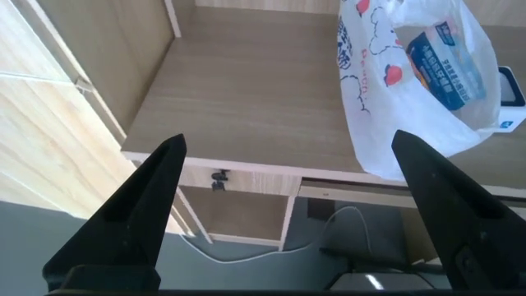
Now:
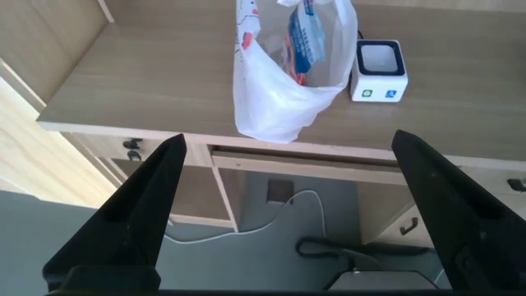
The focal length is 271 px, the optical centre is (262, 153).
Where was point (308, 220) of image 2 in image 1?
[353, 239]
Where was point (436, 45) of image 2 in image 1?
out of view
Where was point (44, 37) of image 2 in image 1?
[125, 57]
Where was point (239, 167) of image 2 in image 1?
[325, 196]
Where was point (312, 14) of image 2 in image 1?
[453, 44]
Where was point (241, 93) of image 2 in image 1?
[362, 127]
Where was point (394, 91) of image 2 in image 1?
[511, 122]
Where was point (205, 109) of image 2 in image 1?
[305, 139]
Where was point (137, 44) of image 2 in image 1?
[212, 62]
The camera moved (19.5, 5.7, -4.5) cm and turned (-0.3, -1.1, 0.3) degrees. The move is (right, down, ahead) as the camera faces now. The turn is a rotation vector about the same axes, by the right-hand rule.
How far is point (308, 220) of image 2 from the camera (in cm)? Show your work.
Match in image 1: (353, 239)
Lens distortion: small
With the camera's turn undone = (353, 239) rotated by (0.3, 1.1, -0.3) degrees = (359, 238)
Parallax in x = 359 - 308 = 51 px
Pixels from centre = 359 - 262 = 97 px
Depth = (focal length * move right - pixels from centre * move ahead) / parallax = (271 * 19.5 - 97 * (-4.5)) / 51 = (5284.5 - (-436.5)) / 51 = 5721 / 51 = 112.2 cm
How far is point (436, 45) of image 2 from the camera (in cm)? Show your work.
Match in image 1: out of view, so can't triangulate
Estimated depth: about 63.5 cm
